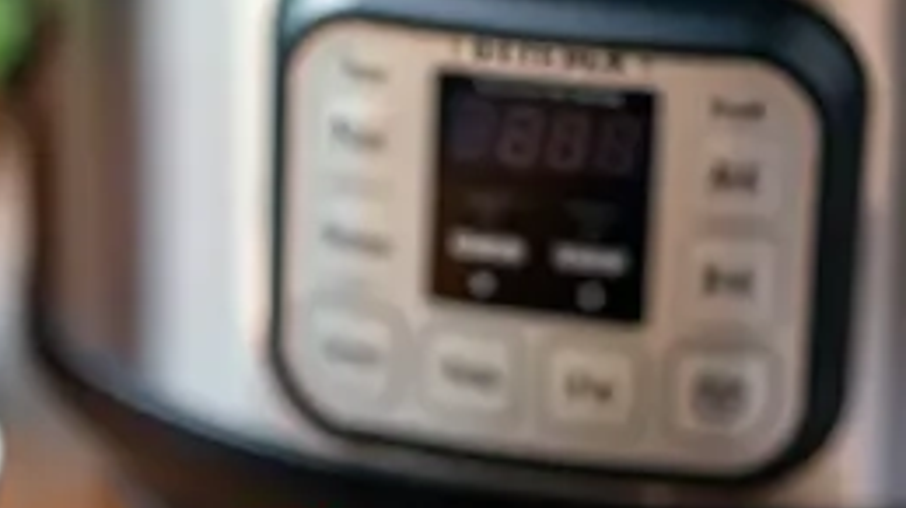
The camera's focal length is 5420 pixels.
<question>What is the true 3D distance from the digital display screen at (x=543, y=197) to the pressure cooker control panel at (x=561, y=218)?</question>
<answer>Around 0.6 centimeters, point to point.</answer>
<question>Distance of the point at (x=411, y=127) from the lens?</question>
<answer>Estimated at 117.2 centimeters.</answer>
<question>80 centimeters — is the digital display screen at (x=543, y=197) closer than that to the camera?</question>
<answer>nope</answer>
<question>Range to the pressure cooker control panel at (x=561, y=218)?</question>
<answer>116.5 centimeters from the camera.</answer>
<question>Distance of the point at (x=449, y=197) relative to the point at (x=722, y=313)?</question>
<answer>Close to 6.5 centimeters.</answer>
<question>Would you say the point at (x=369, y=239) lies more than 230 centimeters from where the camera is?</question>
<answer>nope</answer>
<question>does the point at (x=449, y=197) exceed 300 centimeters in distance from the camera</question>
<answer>nope</answer>
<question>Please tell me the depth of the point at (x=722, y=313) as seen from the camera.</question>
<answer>That's 116.2 centimeters.</answer>
